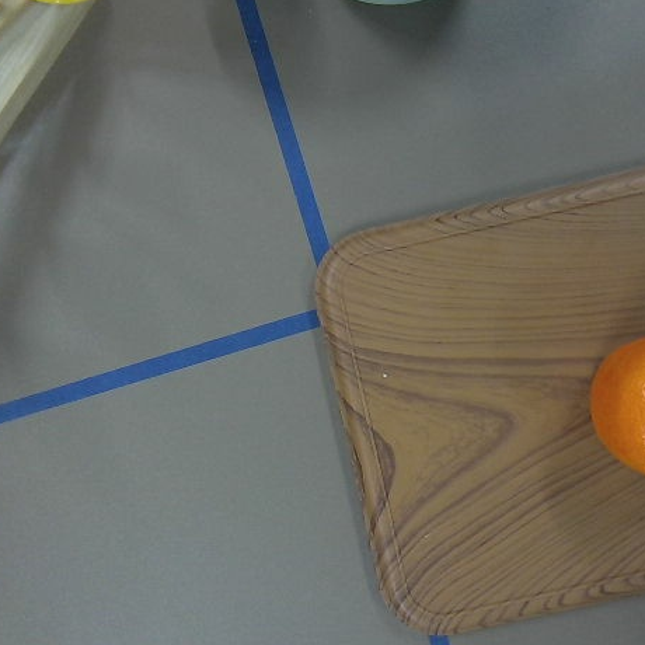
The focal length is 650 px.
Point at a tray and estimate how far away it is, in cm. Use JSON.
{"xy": [471, 323], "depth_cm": 33.6}
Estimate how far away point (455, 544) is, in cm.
33.5
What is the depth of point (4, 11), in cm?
31.8
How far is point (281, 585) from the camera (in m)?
0.346
